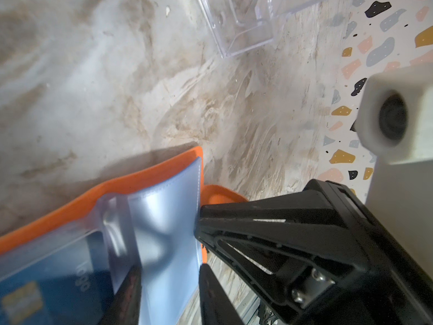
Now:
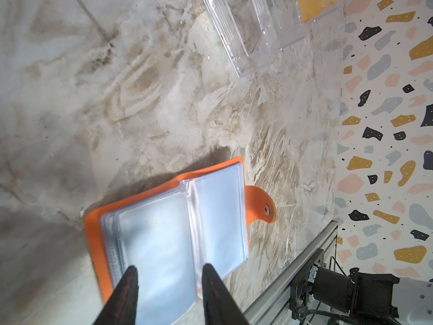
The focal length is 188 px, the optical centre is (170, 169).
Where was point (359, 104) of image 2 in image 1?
[352, 93]
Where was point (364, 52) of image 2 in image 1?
[368, 32]
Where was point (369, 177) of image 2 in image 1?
[349, 172]
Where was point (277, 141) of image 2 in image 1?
[265, 143]
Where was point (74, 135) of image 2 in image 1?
out of view
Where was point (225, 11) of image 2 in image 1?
out of view
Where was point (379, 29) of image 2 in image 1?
[389, 5]
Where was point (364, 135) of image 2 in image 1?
[352, 128]
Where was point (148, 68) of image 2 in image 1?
[2, 14]
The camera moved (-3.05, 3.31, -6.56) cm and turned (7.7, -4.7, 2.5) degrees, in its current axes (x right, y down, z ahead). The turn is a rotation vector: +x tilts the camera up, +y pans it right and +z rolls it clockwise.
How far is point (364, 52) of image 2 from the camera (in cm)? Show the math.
Same point in image 1: (368, 32)
Lens distortion: small, but non-square pixels can throw off triangulation
Estimated depth ≈ 54.7 cm
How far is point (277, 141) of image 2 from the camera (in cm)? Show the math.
Same point in image 1: (265, 143)
Lens distortion: small
Corrected for the turn = (265, 143) rotated by (-7.7, 4.7, -2.5) degrees = (283, 163)
Shift in y = 163 − 141 = 22 px
Pixels from centre = 163 − 169 = -6 px
Depth = (focal length × move down − pixels from centre × move ahead) ÷ shift = (188 × 3.31 − (-6) × (-6.56)) ÷ 22 = (622.28 − 39.36) ÷ 22 = 582.92 ÷ 22 = 26.5 cm
